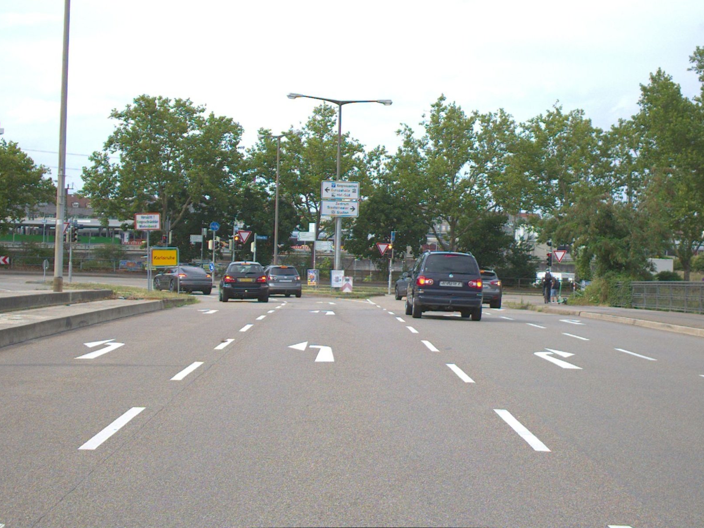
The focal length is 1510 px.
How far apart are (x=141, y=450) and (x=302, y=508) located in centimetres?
260

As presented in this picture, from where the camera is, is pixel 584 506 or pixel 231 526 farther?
pixel 584 506

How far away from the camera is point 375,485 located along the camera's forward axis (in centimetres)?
947

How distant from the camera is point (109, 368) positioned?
59.5ft

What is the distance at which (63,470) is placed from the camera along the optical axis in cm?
999

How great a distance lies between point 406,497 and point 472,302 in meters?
28.7

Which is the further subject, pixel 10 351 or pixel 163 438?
pixel 10 351

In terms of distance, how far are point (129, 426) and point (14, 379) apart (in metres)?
4.36

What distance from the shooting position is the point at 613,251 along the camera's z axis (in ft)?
221

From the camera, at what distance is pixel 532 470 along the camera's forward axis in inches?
406

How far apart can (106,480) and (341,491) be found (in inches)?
60.9

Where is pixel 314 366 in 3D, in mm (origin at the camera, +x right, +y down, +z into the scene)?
(-474, 1283, 19026)

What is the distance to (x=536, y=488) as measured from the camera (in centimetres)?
957

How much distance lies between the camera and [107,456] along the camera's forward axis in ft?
35.1

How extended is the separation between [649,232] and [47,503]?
5868cm

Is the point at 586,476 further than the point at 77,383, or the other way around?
the point at 77,383

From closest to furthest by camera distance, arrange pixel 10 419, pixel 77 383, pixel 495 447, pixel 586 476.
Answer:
pixel 586 476, pixel 495 447, pixel 10 419, pixel 77 383

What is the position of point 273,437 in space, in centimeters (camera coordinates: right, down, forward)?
(-61, 136, 1186)

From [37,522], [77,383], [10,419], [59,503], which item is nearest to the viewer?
[37,522]

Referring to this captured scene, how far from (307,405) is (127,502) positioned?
5.55 meters

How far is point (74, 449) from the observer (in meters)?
11.0

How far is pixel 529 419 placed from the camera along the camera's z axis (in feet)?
44.3

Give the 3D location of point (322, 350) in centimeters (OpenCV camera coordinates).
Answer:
(-42, 125, 2207)
